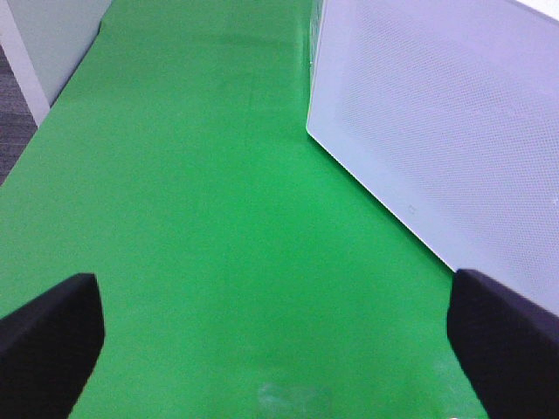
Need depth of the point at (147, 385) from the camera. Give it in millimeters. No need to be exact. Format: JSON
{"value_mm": 352}
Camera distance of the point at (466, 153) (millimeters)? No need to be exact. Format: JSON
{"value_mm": 339}
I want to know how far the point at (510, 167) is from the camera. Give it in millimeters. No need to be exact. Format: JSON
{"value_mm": 310}
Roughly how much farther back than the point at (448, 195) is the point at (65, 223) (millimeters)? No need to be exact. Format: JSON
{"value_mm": 81}
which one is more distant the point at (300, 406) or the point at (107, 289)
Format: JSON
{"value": "point at (107, 289)"}
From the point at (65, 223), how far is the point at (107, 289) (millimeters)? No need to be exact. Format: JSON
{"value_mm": 100}
